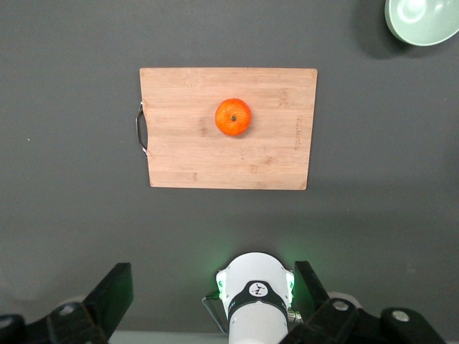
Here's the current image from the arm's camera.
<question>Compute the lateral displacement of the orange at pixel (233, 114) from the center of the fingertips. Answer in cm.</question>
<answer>It's 1.3 cm to the right.</answer>
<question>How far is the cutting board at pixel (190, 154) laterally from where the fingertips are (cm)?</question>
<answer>7.4 cm to the left or so.</answer>
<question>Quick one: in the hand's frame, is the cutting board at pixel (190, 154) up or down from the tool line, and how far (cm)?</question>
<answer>You'd move 6.8 cm up.</answer>
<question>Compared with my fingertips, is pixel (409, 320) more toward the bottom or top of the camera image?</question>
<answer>Pixel (409, 320) is nearer the bottom of the camera image than the fingertips.</answer>
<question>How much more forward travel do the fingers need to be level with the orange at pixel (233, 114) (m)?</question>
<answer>Roughly 0.332 m ahead of the tips.</answer>
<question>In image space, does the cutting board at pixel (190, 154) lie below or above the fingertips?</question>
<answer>In the image, the cutting board at pixel (190, 154) is above the fingertips.</answer>
